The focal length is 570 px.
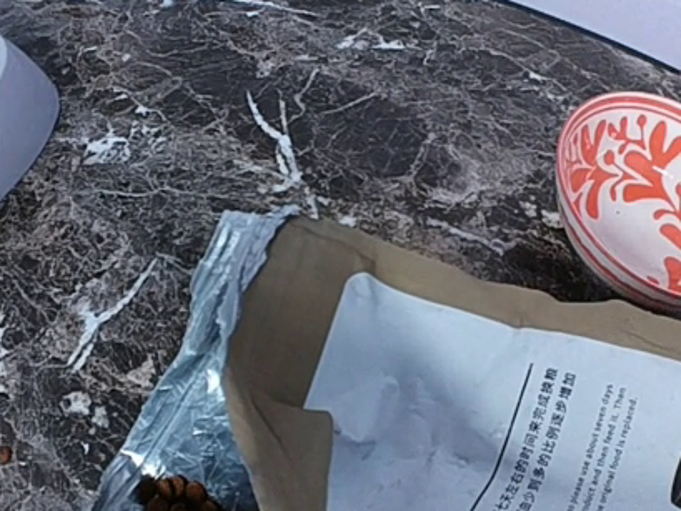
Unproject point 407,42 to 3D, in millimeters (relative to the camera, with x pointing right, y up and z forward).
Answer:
(45, 141, 359)

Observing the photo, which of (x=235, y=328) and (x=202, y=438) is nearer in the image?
(x=235, y=328)

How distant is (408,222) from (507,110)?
0.103m

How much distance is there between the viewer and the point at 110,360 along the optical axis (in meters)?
0.255

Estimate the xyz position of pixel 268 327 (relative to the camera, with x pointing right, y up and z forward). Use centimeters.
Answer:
(-1.8, -1.8, 14.4)

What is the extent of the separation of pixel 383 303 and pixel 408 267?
1.4 cm

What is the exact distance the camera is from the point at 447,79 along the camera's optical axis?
1.117 feet

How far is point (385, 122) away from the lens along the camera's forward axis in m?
0.323

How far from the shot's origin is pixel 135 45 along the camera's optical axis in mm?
372

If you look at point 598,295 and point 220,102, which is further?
point 220,102

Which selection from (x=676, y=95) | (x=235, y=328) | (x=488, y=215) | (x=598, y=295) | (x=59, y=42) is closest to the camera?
(x=235, y=328)

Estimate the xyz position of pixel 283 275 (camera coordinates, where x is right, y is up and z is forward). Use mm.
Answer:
(-15, -5, 153)

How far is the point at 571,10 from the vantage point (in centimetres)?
39.1

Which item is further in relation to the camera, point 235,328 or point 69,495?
point 69,495

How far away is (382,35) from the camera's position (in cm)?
36.3

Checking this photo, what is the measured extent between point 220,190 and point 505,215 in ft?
0.497

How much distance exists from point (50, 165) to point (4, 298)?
92 mm

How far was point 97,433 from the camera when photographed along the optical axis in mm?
237

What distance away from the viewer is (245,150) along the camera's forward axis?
31.6 cm

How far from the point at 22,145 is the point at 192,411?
22.8cm

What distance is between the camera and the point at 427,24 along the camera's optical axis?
368 mm

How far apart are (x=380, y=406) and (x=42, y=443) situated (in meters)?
0.180

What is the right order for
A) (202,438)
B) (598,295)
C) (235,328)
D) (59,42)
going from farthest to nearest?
(59,42) > (598,295) > (202,438) > (235,328)
